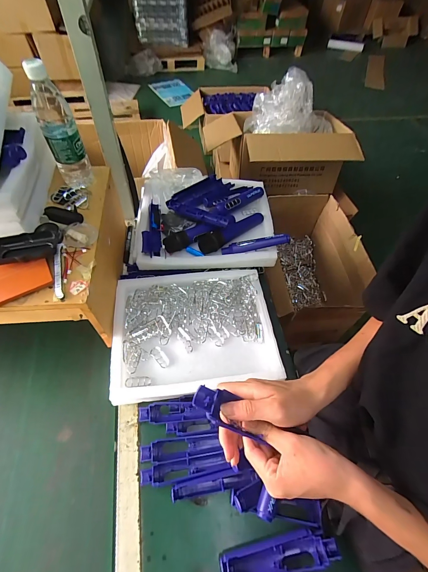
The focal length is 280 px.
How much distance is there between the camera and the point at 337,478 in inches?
11.39

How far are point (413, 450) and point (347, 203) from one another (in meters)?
1.524

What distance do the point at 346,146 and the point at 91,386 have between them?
1.377 m

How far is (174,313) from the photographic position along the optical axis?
672mm

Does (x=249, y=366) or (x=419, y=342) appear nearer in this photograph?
(x=419, y=342)

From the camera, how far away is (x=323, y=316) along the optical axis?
0.963 m

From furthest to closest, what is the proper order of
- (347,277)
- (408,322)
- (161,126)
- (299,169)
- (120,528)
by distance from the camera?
1. (299,169)
2. (161,126)
3. (347,277)
4. (120,528)
5. (408,322)

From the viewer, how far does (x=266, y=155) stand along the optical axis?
127.1 centimetres

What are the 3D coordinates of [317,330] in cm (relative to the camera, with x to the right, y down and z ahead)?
(38.4, 16.6, 105.5)

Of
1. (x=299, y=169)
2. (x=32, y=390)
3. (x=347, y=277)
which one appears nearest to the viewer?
(x=32, y=390)

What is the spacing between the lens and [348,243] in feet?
3.533

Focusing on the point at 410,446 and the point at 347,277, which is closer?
the point at 410,446

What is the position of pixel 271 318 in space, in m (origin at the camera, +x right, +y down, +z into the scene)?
(0.140, 0.078, 0.694)

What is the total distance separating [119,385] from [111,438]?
11.0cm

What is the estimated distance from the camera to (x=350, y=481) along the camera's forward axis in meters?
0.287

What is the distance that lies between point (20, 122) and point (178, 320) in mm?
521

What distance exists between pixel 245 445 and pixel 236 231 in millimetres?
525

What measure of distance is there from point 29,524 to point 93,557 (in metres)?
0.121

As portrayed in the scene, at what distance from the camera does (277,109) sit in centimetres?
149.5

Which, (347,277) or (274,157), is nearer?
(347,277)

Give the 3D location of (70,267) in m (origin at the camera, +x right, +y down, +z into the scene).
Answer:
(-0.264, -0.035, 0.522)

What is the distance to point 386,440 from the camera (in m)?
0.334

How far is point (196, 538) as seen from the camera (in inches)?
18.99
